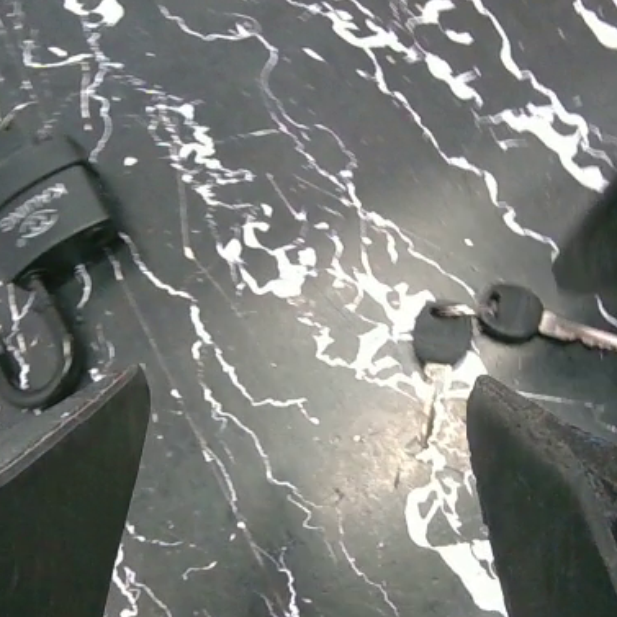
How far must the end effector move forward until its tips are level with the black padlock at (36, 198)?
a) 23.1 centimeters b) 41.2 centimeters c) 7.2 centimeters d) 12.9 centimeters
d)
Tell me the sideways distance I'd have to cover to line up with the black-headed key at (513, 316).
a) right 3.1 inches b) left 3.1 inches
a)
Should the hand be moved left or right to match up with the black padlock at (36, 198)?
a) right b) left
b)
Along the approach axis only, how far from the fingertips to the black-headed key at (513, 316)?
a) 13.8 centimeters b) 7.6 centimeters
b)
